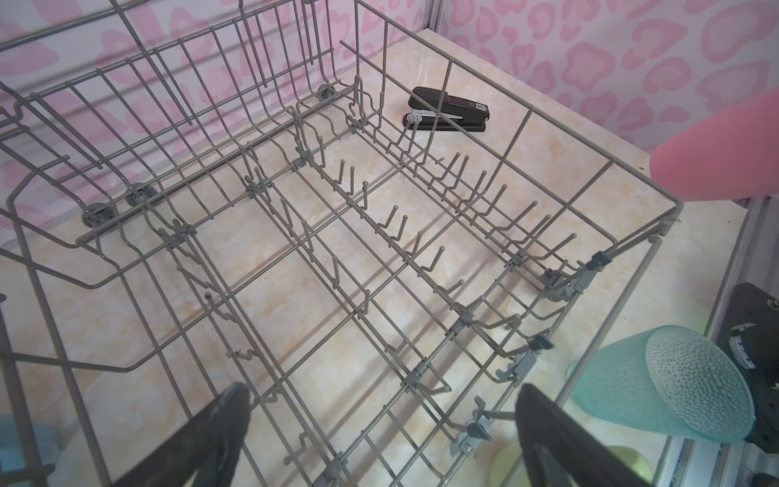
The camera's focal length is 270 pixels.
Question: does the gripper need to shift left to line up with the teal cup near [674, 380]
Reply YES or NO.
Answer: NO

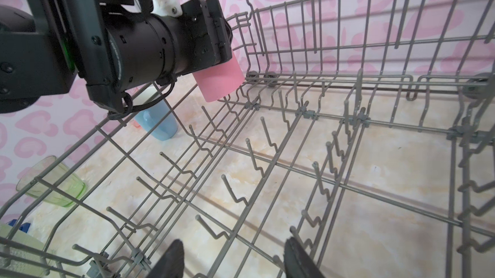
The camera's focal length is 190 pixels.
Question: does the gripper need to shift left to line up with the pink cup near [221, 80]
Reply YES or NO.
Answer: YES

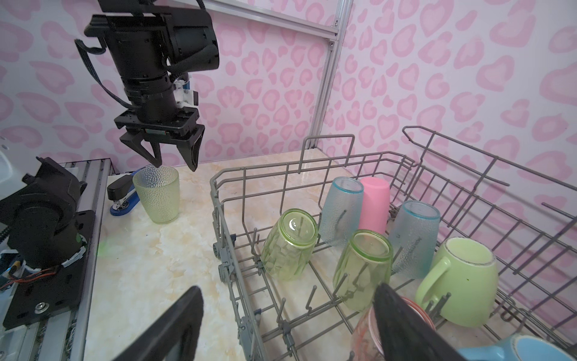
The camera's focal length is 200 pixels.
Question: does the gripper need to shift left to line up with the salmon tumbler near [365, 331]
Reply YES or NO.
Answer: NO

